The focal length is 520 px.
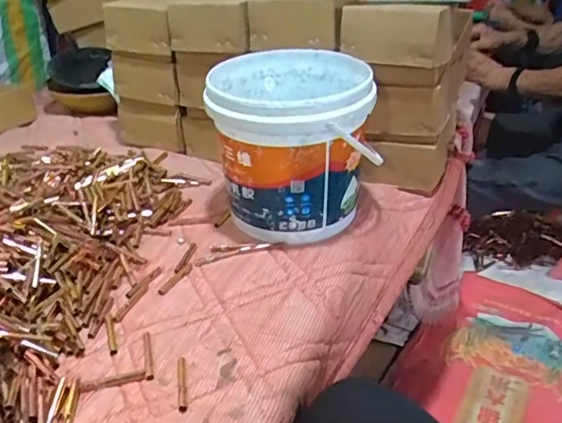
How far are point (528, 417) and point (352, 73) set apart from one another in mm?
755

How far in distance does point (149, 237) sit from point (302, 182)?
0.743 feet

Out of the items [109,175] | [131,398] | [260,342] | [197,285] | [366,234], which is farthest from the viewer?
[109,175]

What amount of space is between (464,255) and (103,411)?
1180 mm

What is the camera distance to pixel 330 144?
60.5 centimetres

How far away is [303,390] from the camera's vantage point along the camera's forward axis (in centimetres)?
49.6

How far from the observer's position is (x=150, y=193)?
0.76 meters

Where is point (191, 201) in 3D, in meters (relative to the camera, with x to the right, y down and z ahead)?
(-0.129, -0.015, 0.763)

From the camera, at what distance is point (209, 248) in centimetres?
67.1

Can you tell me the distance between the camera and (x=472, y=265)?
4.672ft

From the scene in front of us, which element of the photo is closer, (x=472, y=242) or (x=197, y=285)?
(x=197, y=285)

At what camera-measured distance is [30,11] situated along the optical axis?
1.14m

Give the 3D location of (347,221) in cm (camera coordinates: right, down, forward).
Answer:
(8.9, 1.4, 70.1)

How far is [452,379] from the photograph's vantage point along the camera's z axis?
112.1cm

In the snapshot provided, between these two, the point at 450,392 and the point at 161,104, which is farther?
the point at 450,392

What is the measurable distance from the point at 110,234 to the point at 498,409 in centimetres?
80.9

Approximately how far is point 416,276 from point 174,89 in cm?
50.4

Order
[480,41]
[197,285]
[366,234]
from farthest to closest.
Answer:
[480,41] → [366,234] → [197,285]

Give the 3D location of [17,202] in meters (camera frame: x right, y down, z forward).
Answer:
(-0.331, -0.011, 0.658)

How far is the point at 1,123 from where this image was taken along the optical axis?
1.00 meters

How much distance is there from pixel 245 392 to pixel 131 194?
37.0 cm

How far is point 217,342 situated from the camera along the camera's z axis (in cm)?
52.8

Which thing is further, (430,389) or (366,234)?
(430,389)
